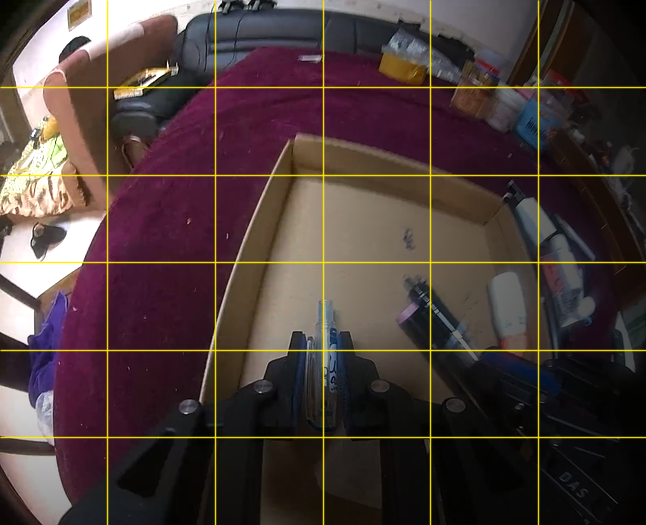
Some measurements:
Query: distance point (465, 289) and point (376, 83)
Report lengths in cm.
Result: 40.8
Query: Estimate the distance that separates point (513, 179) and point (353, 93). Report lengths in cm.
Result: 28.8
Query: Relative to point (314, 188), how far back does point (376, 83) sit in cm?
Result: 16.5
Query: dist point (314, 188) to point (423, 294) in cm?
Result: 11.5
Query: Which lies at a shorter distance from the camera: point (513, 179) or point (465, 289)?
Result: point (465, 289)
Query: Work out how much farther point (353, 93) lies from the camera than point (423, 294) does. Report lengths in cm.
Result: 17.2
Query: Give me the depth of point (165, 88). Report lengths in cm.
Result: 75.8
